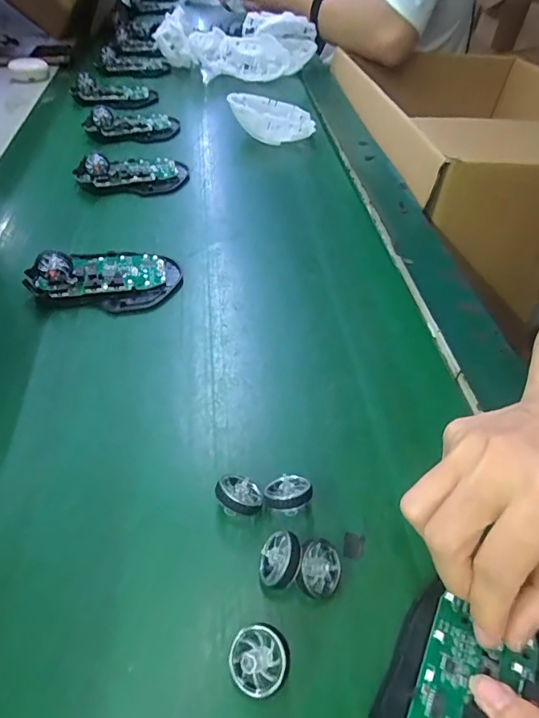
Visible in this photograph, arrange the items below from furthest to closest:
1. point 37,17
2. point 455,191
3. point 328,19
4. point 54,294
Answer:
point 328,19 → point 37,17 → point 455,191 → point 54,294

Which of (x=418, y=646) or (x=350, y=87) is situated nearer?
(x=418, y=646)

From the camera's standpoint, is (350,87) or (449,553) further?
(350,87)

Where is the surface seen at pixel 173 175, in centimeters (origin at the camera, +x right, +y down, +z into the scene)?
(-10.8, -20.7, 50.6)

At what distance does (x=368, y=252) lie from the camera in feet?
1.434

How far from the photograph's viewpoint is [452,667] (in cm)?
19.8

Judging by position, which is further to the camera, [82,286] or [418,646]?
[82,286]

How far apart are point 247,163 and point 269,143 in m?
0.077

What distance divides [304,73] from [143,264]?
2.203ft

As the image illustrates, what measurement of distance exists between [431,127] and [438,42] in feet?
2.005

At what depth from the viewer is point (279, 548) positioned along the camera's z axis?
0.218 meters

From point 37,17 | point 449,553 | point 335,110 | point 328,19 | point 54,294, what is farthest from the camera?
point 328,19

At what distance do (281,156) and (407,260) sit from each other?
0.857 feet

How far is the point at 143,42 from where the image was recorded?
915 millimetres

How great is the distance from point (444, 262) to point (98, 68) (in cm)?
73.2

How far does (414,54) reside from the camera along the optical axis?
1.030 m

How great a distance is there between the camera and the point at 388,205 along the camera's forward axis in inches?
19.00

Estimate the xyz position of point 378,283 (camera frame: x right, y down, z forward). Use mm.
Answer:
(100, -69, 407)

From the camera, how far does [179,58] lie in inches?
32.36

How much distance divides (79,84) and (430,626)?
31.30 inches

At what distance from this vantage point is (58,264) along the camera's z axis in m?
0.353

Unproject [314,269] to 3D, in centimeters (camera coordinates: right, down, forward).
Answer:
(4.3, -8.4, 42.1)

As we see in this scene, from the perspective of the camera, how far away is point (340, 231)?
1.520ft
